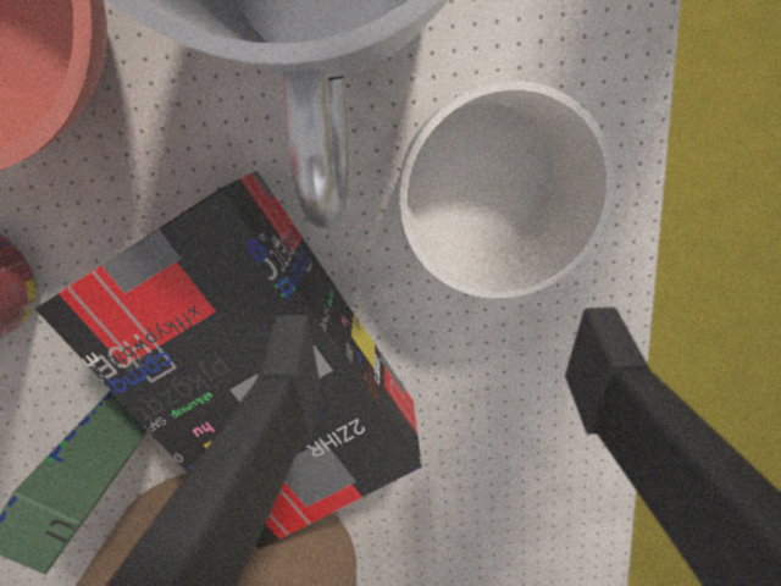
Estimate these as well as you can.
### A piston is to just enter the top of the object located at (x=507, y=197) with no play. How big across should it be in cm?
6.6

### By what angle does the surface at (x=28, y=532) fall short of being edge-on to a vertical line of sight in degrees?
90

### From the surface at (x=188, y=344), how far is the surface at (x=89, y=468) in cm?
7.0

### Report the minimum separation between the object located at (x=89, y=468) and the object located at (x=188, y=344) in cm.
2.7

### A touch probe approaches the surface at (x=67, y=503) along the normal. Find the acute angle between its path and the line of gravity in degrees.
90

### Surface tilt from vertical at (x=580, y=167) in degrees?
4

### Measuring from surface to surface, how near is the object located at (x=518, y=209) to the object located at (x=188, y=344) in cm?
4.1

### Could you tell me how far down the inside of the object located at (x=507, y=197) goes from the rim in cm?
4.1

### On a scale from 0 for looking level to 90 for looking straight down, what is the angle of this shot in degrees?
70

